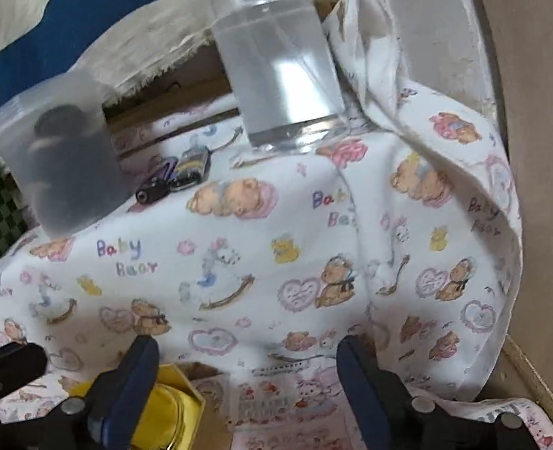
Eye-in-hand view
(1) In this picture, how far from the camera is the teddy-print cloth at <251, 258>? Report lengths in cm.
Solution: 18.9cm
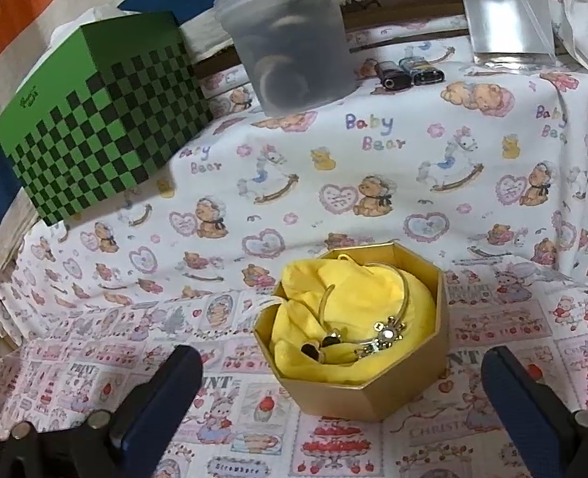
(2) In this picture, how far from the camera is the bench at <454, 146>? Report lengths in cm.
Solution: 19.1cm
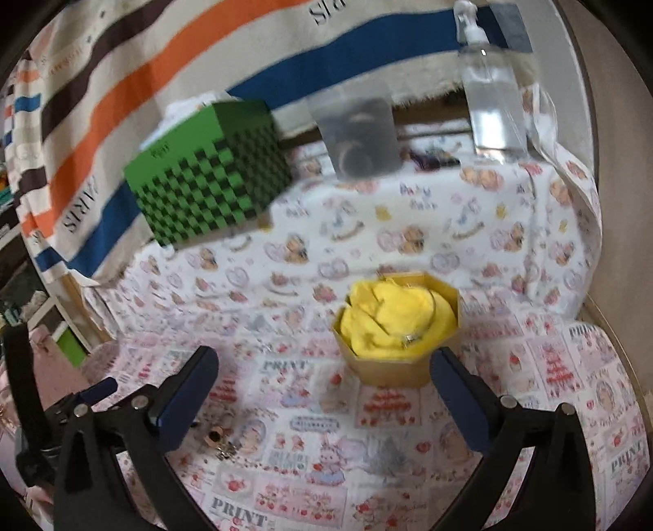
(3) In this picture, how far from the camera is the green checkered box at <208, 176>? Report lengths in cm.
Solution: 22.5cm
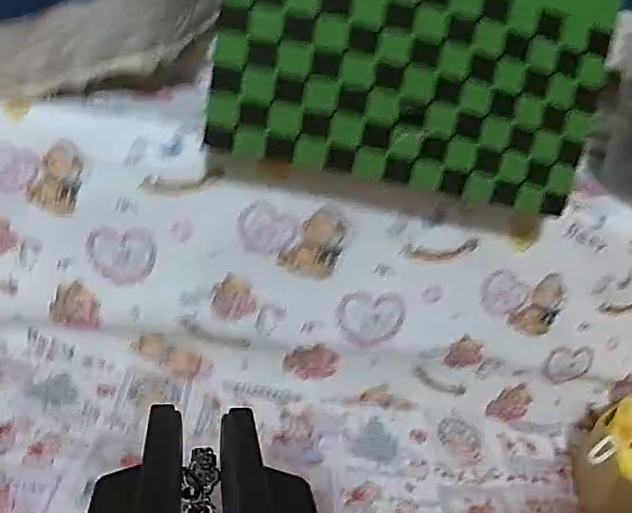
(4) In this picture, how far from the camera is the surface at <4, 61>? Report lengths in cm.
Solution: 24.7cm
